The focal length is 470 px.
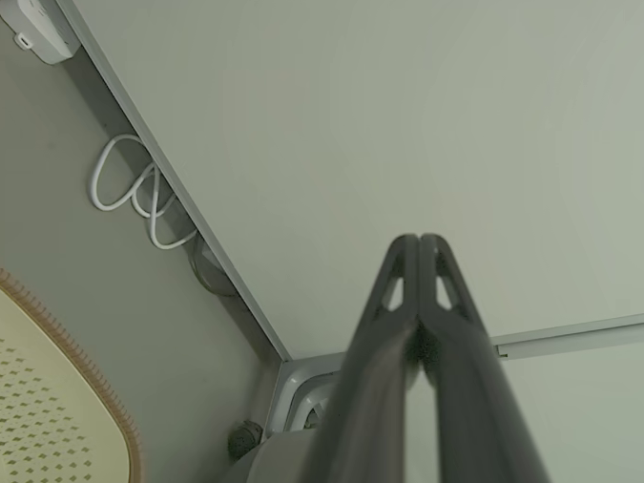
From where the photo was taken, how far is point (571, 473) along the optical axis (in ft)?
3.495

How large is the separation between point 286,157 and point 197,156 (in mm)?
133

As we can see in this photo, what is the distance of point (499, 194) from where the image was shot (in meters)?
0.667

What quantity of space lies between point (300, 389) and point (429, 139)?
63.3 centimetres

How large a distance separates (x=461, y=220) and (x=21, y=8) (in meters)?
0.640

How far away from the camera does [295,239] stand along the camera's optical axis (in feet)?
2.614

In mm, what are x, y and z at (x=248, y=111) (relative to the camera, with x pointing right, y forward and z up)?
(-99, 673, 181)

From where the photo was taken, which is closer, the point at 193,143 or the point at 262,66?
the point at 262,66

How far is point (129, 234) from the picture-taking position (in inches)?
30.54

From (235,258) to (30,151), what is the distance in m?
0.322

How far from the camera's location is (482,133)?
2.025ft

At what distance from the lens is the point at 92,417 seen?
1.631 ft

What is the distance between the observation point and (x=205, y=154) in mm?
730

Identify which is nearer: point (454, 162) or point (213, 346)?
point (454, 162)

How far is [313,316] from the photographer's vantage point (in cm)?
90.3

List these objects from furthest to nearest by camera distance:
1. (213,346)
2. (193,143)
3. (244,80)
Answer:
(213,346)
(193,143)
(244,80)

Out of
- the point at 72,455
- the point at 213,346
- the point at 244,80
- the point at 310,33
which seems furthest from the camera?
the point at 213,346

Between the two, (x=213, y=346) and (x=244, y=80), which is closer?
(x=244, y=80)

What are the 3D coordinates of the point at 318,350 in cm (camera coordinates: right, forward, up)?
(-0.5, 96.4, -21.7)

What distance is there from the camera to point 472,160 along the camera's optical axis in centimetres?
64.6

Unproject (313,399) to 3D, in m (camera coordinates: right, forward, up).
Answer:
(-0.015, 1.038, -0.336)

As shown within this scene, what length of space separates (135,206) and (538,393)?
0.834 m

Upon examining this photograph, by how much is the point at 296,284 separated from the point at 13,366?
44.5 centimetres
